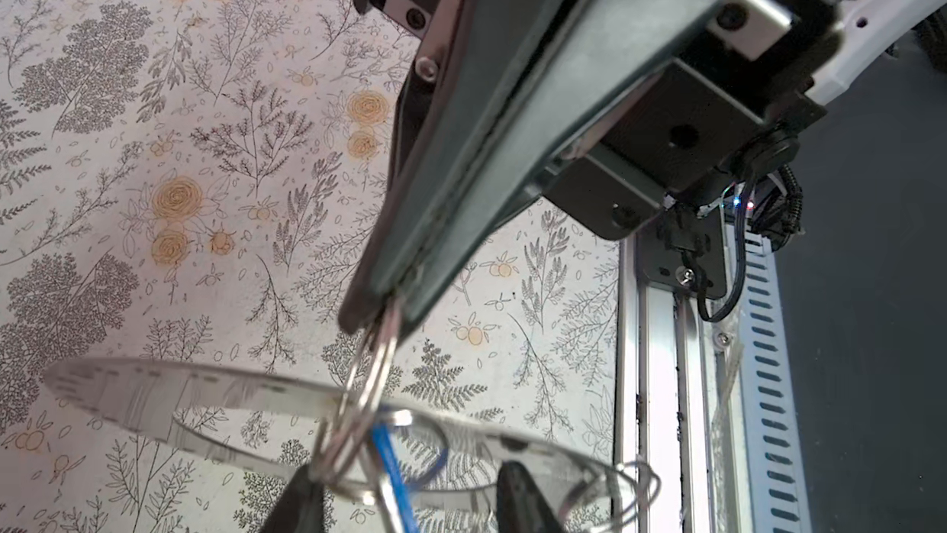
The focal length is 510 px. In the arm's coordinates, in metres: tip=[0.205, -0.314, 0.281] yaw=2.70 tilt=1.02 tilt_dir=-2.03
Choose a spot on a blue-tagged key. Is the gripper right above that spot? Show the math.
Blue-tagged key: at (377, 431)
Going straight down, the gripper lands at: (409, 492)
Offset right in the image ≈ -0.006 m
Offset up in the image ≈ 0.006 m
Image right, in the arm's axes = (cos(yaw), sin(yaw)) = (cos(2.70), sin(2.70)) = (-0.904, 0.427)
Image up, in the arm's axes = (-sin(yaw), cos(yaw)) = (-0.427, -0.904)
Move = offset right × image right + offset up × image up = -0.006 × (-0.904, 0.427) + 0.006 × (-0.427, -0.904) = (0.003, -0.008) m
Goal = tip + move = (0.205, -0.314) + (0.003, -0.008) = (0.208, -0.322) m
Distance to move = √(0.003² + (-0.008)²) = 0.009 m
Lined up (within 0.02 m)? 0.009 < 0.02, so yes
